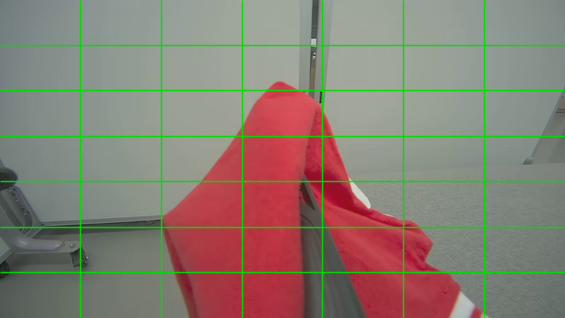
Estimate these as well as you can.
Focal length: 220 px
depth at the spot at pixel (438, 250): 287 mm
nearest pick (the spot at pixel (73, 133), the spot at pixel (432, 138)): the spot at pixel (73, 133)
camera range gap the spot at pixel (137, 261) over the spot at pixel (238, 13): 129 mm
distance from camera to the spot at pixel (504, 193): 390 mm
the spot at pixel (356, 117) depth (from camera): 714 mm
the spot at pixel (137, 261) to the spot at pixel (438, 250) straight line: 819 mm
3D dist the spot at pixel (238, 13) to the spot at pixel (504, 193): 714 mm
